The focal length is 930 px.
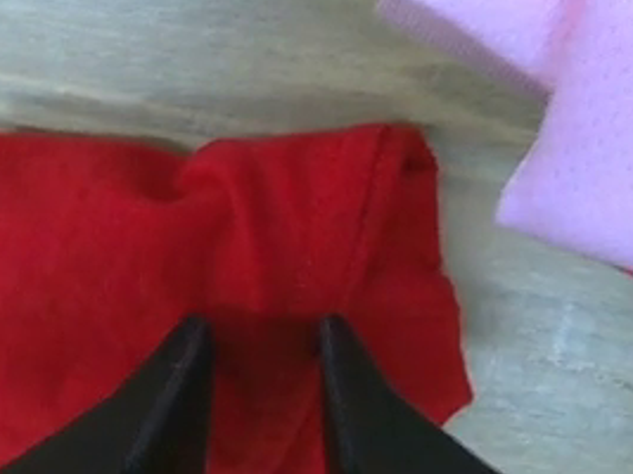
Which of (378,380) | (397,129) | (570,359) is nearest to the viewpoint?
(378,380)

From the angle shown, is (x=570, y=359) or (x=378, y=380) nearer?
(x=378, y=380)

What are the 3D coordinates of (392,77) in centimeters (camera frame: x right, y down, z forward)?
(1.3, -2.8, 16.4)

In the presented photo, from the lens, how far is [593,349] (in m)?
0.174

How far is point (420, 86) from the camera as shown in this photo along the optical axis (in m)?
0.164

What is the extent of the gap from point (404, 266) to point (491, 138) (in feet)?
0.092

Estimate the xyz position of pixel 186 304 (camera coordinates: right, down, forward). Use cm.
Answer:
(-2.1, 1.1, 15.3)

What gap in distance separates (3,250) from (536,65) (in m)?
0.097

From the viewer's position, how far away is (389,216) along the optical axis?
6.14 inches

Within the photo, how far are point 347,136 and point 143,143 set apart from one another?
0.136ft

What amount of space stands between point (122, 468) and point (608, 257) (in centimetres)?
5.2

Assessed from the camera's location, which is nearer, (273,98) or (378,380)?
(378,380)

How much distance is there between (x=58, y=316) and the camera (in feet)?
0.501

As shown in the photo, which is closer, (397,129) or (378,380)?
(378,380)

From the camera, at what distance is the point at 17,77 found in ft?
0.557

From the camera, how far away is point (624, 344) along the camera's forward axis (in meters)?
0.173

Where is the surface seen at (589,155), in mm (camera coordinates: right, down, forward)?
(26, -8, 88)

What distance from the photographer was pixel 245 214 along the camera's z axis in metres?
0.150

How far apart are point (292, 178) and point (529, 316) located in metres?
0.054

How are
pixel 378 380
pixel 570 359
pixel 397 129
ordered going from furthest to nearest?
1. pixel 570 359
2. pixel 397 129
3. pixel 378 380

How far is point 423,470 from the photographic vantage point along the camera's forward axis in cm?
8.7

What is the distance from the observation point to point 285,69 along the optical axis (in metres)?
0.165
